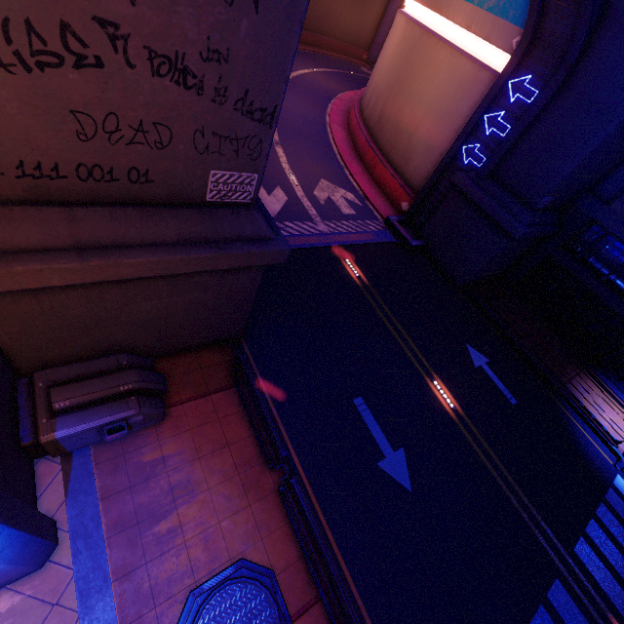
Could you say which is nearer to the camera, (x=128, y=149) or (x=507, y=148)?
(x=128, y=149)

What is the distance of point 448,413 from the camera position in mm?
11039

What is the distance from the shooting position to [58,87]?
3652mm

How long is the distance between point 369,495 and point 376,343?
5.24 meters

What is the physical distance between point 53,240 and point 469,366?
543 inches

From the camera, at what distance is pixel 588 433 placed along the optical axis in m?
13.1

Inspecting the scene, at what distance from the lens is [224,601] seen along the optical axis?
5855 mm

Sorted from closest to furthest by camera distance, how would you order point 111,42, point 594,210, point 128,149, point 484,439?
1. point 111,42
2. point 128,149
3. point 484,439
4. point 594,210

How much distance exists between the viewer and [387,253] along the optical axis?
16.2 m

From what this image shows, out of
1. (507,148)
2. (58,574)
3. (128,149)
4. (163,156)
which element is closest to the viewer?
(128,149)

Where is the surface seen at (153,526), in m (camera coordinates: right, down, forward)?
(-3.16, 4.29, 6.22)

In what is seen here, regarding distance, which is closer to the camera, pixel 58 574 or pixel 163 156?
pixel 163 156

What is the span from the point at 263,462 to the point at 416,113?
66.1 ft

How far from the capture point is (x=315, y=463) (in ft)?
27.3

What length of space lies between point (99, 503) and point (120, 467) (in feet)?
2.23

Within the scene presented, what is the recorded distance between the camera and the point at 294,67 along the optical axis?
32375 mm

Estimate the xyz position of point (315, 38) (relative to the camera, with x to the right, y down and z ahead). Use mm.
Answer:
(451, -36131, 41219)

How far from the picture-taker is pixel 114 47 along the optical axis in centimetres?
361

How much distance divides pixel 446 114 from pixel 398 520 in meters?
18.8

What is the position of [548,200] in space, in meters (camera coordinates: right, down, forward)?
(10.45, -4.93, 13.79)

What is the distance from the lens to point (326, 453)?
8.58 metres

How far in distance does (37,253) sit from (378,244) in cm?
1438

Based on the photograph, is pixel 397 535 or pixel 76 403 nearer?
pixel 76 403
